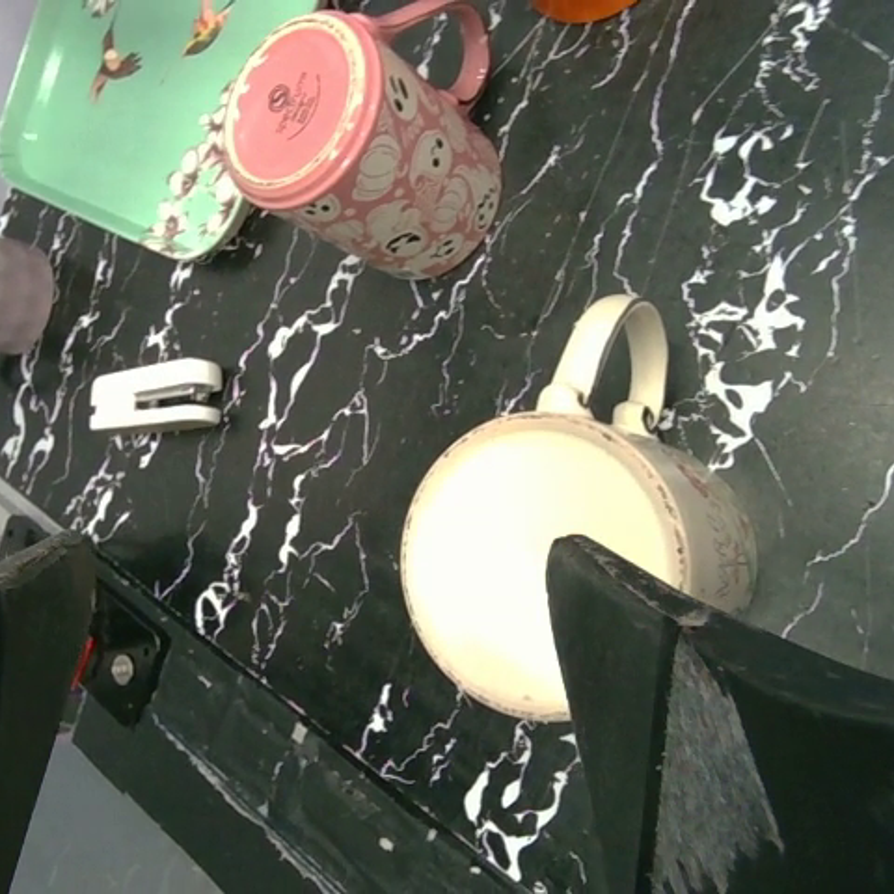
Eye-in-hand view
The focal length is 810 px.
Input: For a person standing opposite the camera and facing it, which side of the pink ceramic mug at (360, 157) is the pale beige curved handle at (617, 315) on from their point of view, left or right?
Output: Left.
Input: Which has less clearance from the photo's top edge, the pink ceramic mug or the pale beige curved handle?
Output: The pink ceramic mug.
Input: After the pink ceramic mug and the pale beige curved handle trade places, the pink ceramic mug ends up on which side of where it started in the image, right or left?
Output: Right.
